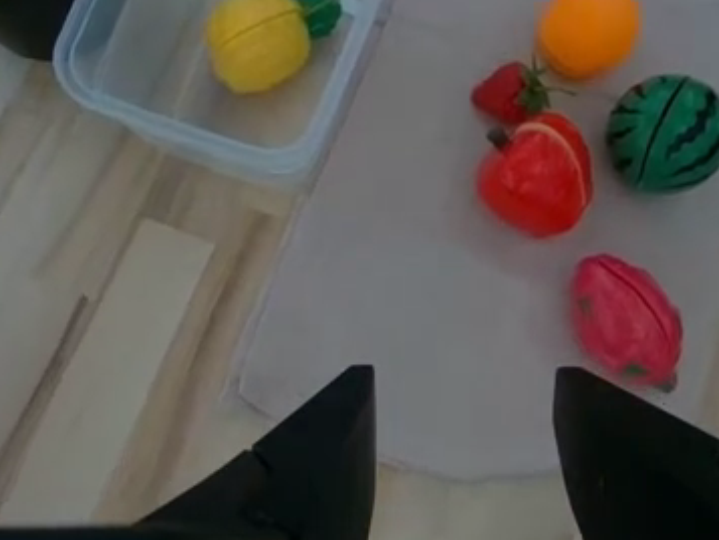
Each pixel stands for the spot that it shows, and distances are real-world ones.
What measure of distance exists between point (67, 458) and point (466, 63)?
30.6 cm

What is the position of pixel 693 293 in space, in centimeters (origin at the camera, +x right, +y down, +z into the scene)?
(19.0, 1.3, 35.5)

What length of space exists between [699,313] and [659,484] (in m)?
0.33

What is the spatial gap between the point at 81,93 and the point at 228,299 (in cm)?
12.3

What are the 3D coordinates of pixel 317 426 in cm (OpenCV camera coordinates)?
(-0.5, 2.0, 8.2)

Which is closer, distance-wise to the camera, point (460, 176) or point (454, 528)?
point (454, 528)

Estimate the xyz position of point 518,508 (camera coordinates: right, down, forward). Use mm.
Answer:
(84, 126, 333)

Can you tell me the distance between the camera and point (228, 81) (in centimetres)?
35.0

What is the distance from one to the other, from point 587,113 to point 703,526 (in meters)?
0.35

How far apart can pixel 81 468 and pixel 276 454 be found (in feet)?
1.01

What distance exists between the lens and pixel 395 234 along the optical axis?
14.20 inches

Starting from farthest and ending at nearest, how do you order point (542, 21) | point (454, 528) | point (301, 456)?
point (542, 21) → point (454, 528) → point (301, 456)

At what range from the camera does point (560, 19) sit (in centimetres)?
35.2

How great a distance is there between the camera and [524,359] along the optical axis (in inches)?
13.64

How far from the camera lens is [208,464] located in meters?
0.34

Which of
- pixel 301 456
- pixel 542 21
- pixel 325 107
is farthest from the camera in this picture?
pixel 542 21

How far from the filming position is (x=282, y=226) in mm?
364

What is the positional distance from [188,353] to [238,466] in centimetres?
29.0

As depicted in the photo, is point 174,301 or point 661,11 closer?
point 174,301

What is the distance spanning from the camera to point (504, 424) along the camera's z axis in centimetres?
34.0

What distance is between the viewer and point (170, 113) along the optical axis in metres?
0.38

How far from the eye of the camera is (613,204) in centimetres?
36.5

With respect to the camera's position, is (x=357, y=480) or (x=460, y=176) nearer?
(x=357, y=480)
